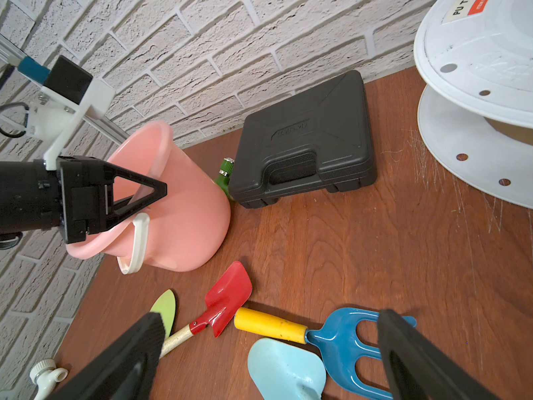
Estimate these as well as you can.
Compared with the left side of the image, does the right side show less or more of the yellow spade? Less
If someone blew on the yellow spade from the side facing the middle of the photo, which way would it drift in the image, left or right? Left
